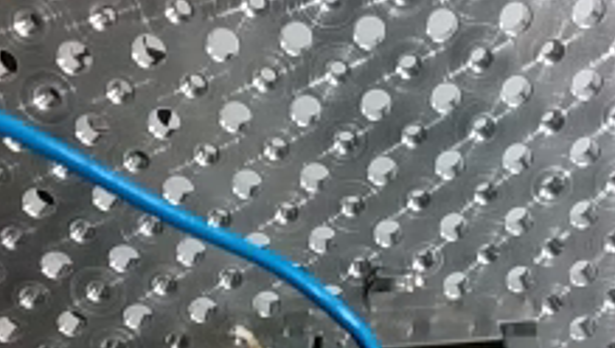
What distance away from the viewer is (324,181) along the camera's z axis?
251 millimetres

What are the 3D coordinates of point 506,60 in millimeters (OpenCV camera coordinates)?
(56, -32, 236)

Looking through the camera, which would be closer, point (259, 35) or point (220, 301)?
point (259, 35)

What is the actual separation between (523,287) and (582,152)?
4.6cm

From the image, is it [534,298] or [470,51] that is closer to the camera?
[470,51]

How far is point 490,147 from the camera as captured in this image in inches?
9.62

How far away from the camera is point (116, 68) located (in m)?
0.242

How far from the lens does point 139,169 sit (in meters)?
0.251

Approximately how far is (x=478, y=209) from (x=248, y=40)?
0.270ft

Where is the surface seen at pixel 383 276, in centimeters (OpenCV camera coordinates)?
(2.3, 3.1, 25.8)

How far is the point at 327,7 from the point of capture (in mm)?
234

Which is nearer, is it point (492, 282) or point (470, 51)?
point (470, 51)

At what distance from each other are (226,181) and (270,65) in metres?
0.036

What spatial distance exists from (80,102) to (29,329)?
7.6 cm

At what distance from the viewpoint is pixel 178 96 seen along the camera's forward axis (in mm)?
244

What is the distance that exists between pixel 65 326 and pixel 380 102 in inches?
4.75

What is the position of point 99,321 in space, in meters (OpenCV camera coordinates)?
(-0.064, 0.046, 0.267)

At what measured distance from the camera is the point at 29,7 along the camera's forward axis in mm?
238

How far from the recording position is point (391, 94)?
24.1 centimetres

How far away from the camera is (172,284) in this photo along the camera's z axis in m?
0.263

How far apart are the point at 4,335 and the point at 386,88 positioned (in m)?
0.142
